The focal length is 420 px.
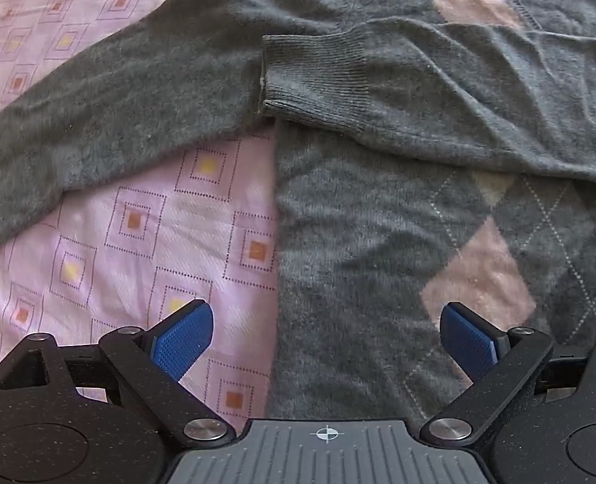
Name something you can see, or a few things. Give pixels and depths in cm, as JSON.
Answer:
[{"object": "pink patterned sheet", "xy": [152, 226], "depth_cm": 24.6}, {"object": "grey argyle sweater", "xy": [526, 186], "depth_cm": 21.8}]

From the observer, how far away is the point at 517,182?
0.219 metres

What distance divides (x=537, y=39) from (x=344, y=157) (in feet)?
0.561

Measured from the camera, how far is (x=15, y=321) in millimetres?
246

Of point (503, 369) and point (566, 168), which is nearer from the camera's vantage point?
point (503, 369)

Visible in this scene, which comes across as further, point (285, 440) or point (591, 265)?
point (591, 265)

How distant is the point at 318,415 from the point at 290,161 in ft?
0.471

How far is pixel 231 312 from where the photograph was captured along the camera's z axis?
9.11 inches

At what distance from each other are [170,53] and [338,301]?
0.655 ft

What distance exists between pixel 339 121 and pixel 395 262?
0.087m

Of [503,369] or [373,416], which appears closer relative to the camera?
[503,369]

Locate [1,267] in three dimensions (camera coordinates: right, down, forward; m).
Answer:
(-0.224, 0.023, 0.255)

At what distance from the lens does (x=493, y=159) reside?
22.0 cm

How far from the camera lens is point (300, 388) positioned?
213 millimetres

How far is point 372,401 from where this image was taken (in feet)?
0.691

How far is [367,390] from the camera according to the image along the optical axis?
212 millimetres

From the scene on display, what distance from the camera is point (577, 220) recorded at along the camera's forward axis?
8.29 inches

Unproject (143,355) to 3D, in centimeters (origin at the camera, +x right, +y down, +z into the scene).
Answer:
(-3.6, 2.6, 8.9)
